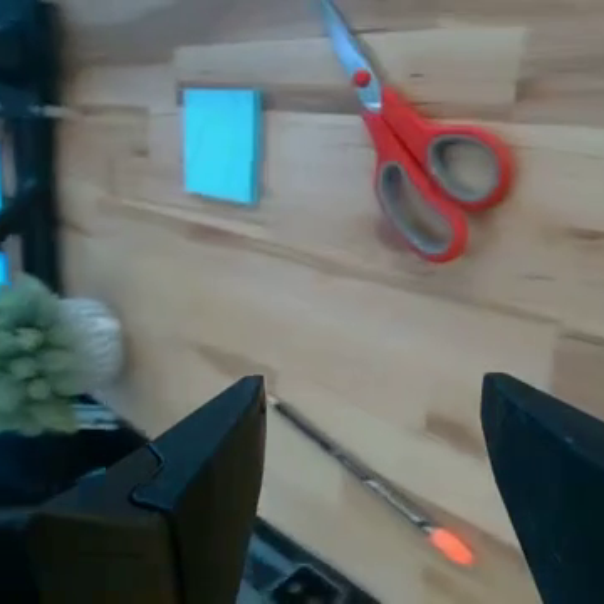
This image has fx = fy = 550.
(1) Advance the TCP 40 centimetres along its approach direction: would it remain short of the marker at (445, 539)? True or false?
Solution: False
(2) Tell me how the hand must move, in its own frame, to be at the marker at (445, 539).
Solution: Right 5.7 centimetres; down 18.9 centimetres; forward 15.9 centimetres
